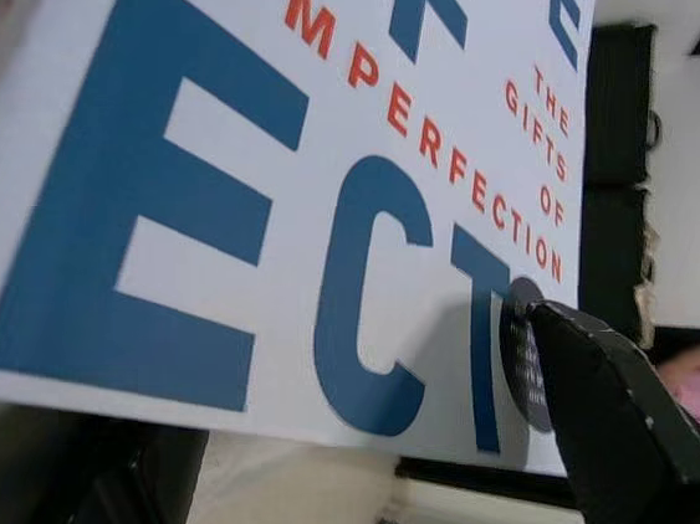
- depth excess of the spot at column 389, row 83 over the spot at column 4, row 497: 2.0 cm
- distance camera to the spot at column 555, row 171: 15.0 cm
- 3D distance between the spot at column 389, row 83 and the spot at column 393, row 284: 3.5 cm
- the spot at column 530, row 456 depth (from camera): 11.2 cm
